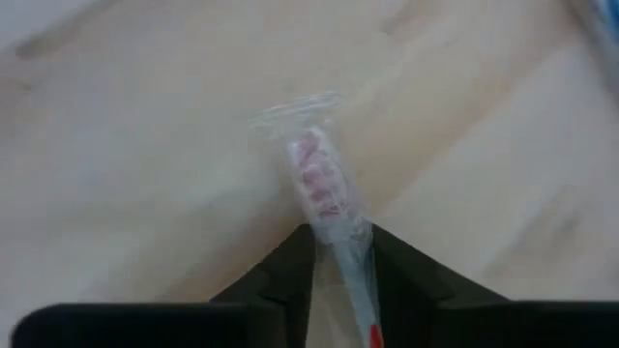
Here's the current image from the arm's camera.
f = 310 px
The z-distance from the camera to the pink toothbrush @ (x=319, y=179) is 106 millimeters.
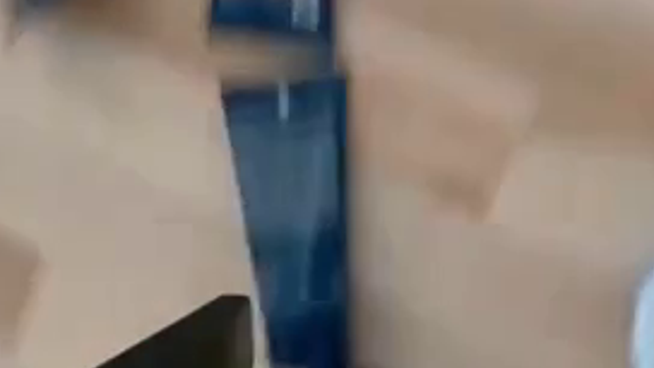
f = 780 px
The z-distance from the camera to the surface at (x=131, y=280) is 310 millimeters.
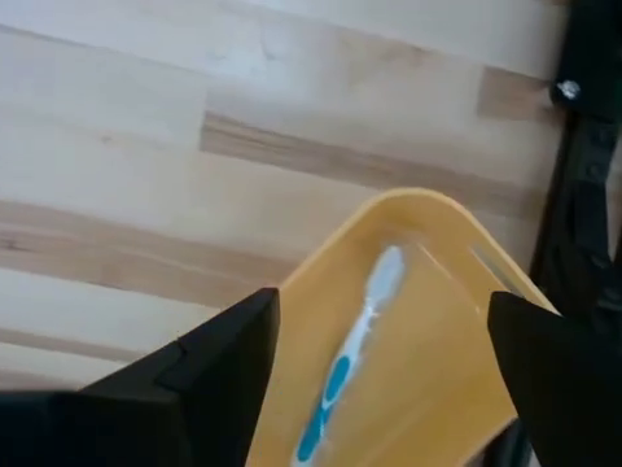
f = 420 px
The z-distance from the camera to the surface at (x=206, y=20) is 245 millimeters.
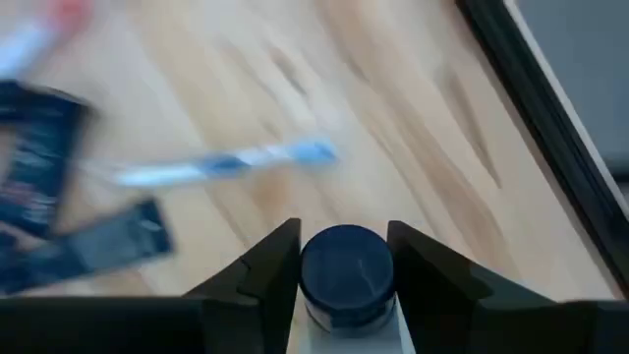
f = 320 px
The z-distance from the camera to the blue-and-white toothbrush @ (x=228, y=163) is 242 millimeters.
